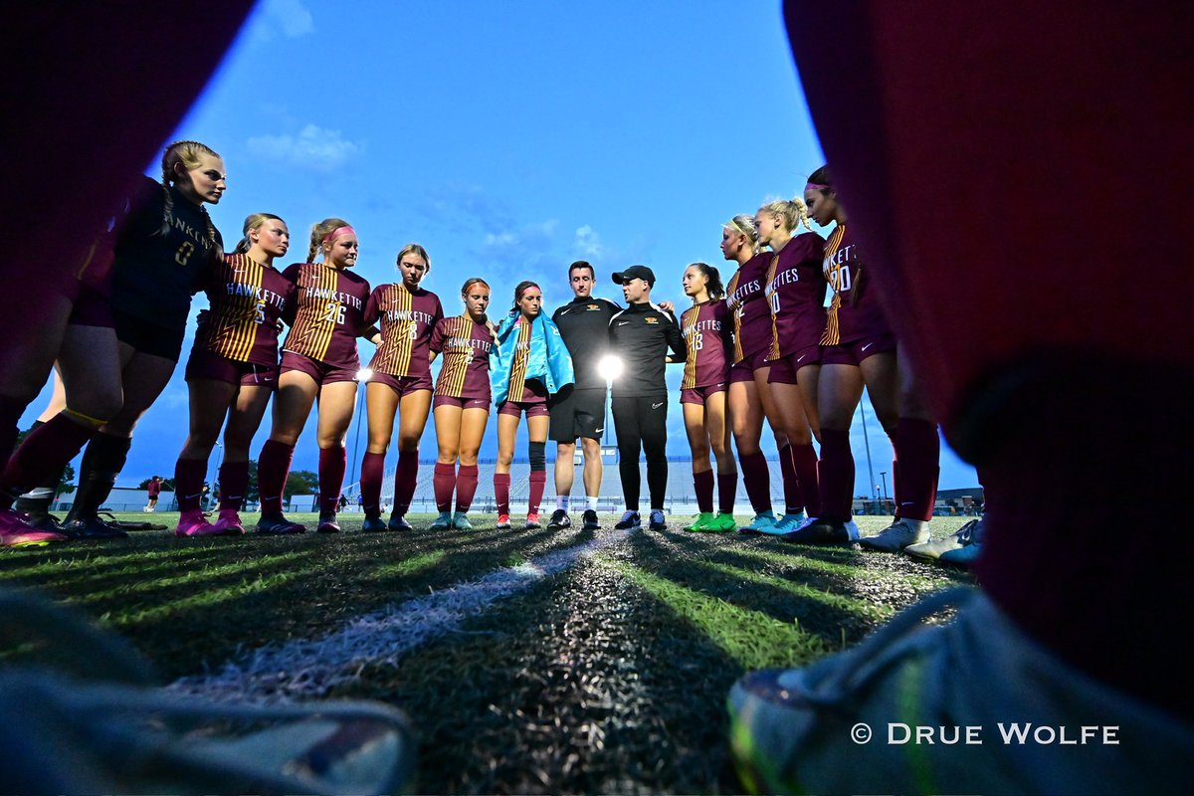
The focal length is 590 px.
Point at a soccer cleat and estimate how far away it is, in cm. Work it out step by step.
Location: (823, 532)
Opposite edges: (780, 537), (858, 528)
Size in pixels = √((858 - 780)² + (537 - 528)²) = 79 px
Physical size ≈ 31.7 cm
Depth = focal length · physical size / size in pixels = 590 · 31.7 / 79 = 236.7 cm
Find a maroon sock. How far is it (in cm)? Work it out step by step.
Location: (917, 467)
Opposite edges: (917, 419), (917, 518)
Size in pixels = 518 - 419 = 99 px
Physical size ≈ 35.9 cm
Depth = focal length · physical size / size in pixels = 590 · 35.9 / 99 = 213.9 cm
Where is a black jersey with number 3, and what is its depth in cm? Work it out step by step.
Location: (160, 256)
Opposite edges: (153, 322), (171, 186)
Size in pixels = √((171 - 153)² + (322 - 186)²) = 137 px
Physical size ≈ 57.1 cm
Depth = focal length · physical size / size in pixels = 590 · 57.1 / 137 = 245.9 cm
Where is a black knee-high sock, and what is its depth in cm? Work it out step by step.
Location: (99, 473)
Opposite edges: (78, 518), (114, 437)
Size in pixels = √((114 - 78)² + (518 - 437)²) = 89 px
Physical size ≈ 40.7 cm
Depth = focal length · physical size / size in pixels = 590 · 40.7 / 89 = 269.8 cm
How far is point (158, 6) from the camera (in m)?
0.81
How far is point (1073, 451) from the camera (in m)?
0.71
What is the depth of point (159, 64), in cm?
82.6
